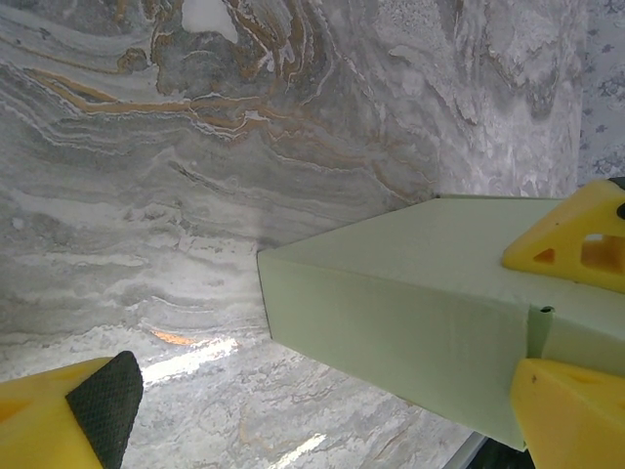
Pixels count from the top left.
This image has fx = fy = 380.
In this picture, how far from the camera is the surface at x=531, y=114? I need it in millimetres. about 384 millimetres
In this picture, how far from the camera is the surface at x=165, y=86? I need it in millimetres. about 123 millimetres
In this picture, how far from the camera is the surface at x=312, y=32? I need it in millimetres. about 165 millimetres
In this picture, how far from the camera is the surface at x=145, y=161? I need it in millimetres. about 120 millimetres
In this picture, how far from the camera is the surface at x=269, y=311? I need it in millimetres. about 160 millimetres
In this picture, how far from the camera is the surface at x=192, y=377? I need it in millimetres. about 139 millimetres
